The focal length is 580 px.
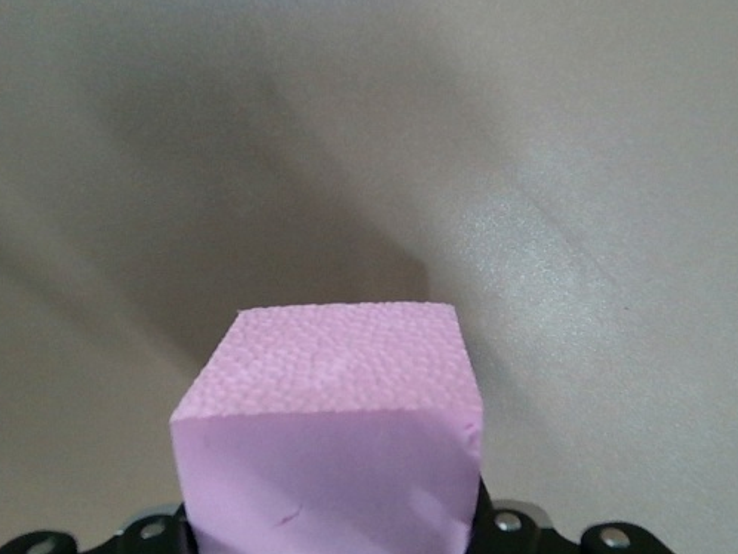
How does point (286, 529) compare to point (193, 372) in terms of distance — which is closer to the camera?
point (286, 529)

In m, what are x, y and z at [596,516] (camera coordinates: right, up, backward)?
(0.082, -0.086, -0.207)

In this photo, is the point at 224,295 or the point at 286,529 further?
the point at 224,295

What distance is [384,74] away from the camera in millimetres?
179

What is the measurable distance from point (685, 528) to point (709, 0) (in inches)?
7.05

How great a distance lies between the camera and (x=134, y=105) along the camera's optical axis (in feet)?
0.61

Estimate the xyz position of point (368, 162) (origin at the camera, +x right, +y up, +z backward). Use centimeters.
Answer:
(0.0, 3.7, -18.5)

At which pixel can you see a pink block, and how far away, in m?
(338, 477), 0.110 m

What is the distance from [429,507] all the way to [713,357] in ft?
0.44

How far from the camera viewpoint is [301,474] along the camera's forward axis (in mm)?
110

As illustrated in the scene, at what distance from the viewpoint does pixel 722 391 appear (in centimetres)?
19.4

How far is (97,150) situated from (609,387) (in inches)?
7.52

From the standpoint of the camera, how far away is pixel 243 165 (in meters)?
0.19

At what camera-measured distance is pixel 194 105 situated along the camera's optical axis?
0.607ft

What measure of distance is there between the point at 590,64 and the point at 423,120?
55 mm

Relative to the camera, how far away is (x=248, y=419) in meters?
0.11

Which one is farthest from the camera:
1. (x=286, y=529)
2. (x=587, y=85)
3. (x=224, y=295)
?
(x=224, y=295)

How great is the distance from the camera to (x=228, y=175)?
18.9 cm
